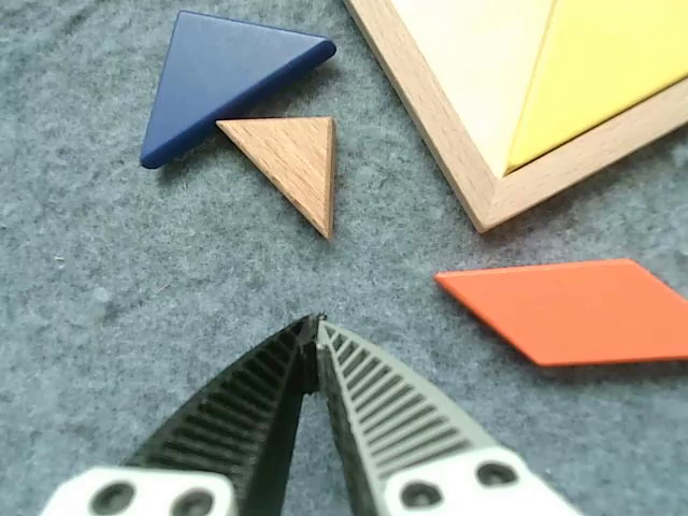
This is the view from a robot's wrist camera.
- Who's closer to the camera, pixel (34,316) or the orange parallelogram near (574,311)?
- the orange parallelogram near (574,311)
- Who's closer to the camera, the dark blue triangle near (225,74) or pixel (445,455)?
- pixel (445,455)
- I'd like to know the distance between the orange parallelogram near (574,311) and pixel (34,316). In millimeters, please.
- 156 millimeters
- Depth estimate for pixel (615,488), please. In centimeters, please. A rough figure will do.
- 12 centimeters
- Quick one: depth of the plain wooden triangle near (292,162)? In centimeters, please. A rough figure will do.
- 13 centimeters
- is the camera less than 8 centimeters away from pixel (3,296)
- no
